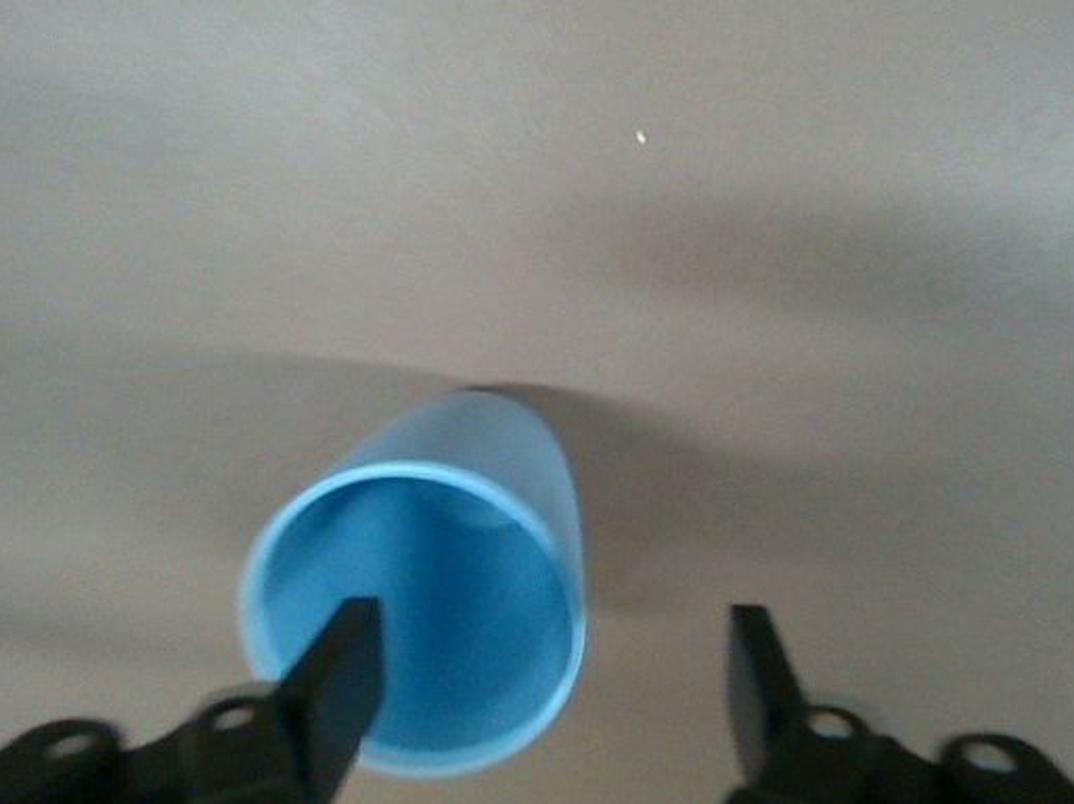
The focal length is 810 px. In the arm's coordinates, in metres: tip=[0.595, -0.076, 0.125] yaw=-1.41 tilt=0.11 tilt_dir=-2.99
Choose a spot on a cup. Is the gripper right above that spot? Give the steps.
Cup: at (432, 589)
Going straight down, the gripper lands at: (558, 625)
Gap right in the picture ≈ -0.045 m
Gap up in the picture ≈ -0.026 m (measured in the arm's xy plane; from this camera angle, the point appears above the landing spot)
Picture right, in the arm's axes = (cos(yaw), sin(yaw)) = (cos(-1.41), sin(-1.41)) = (0.160, -0.987)
Picture up, in the arm's axes = (-sin(yaw), cos(yaw)) = (0.987, 0.160)
Move = gap right × picture right + gap up × picture up = -0.045 × (0.160, -0.987) + (-0.026) × (0.987, 0.160) = (-0.033, 0.040) m
New position = tip + move = (0.595, -0.076) + (-0.033, 0.040) = (0.562, -0.036) m
Length of the move = √((-0.033)² + 0.040²) = 0.052 m
Lined up (within 0.02 m)? 0.052 ≥ 0.02, so no
